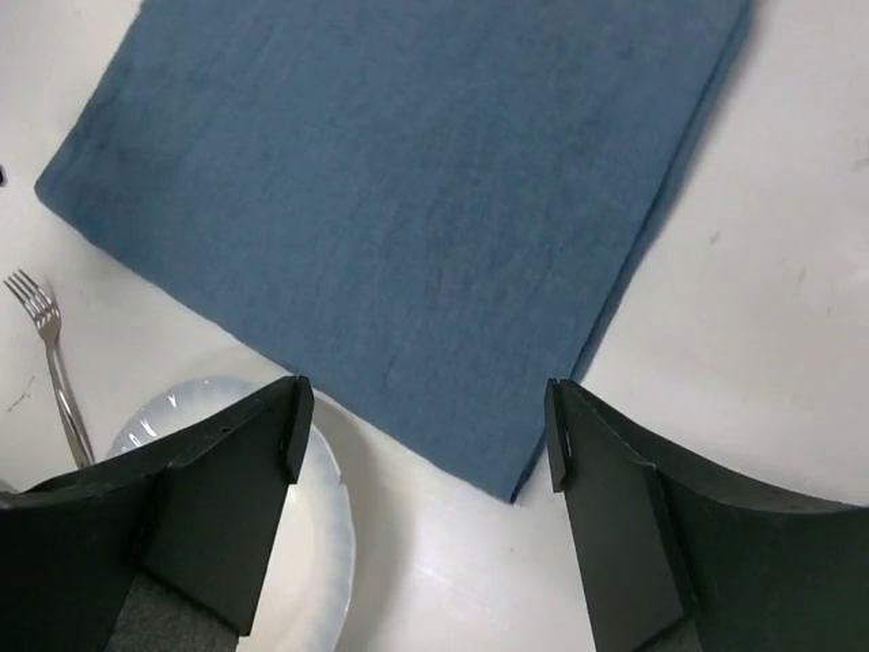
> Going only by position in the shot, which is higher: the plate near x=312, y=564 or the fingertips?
The fingertips.
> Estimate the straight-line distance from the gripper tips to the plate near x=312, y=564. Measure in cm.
24.8 cm.
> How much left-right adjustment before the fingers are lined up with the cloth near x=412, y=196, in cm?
Left 1.8 cm.
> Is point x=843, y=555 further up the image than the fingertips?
No.
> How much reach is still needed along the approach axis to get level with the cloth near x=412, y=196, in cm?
20.7 cm.
